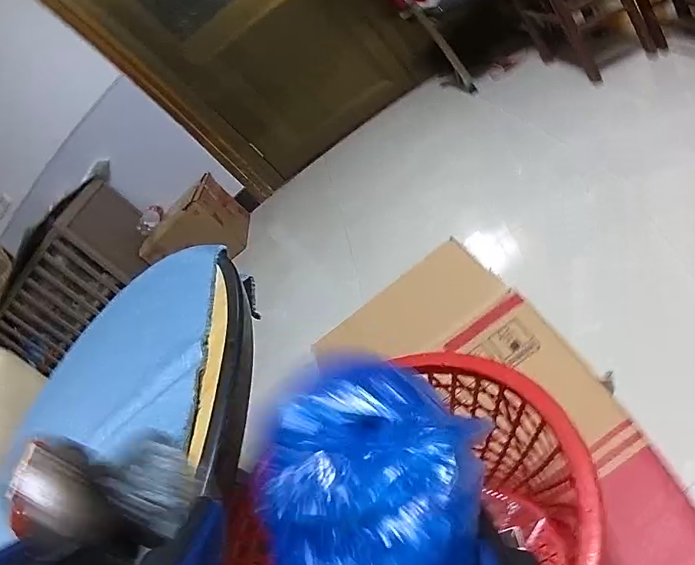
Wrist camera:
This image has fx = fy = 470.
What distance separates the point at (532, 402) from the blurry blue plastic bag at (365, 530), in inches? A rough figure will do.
It comes to 6in.
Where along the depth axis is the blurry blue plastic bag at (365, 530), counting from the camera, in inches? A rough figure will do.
The depth is 4in.
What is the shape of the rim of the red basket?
The rim of the red basket is round.
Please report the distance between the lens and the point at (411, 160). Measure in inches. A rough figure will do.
Roughly 73in.
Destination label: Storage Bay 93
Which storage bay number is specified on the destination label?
The destination label specifies storage bay 93.
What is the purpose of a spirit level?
A spirit level is used to check whether a surface is horizontal or vertical.
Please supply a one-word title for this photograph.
Indoors
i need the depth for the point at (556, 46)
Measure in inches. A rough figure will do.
I'd estimate 70in.
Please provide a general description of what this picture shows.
The picture shows a tilted indoor view of a room with a glossy pale floor, a door, cardboard, a basket and a shiny, blurred item in the foreground.
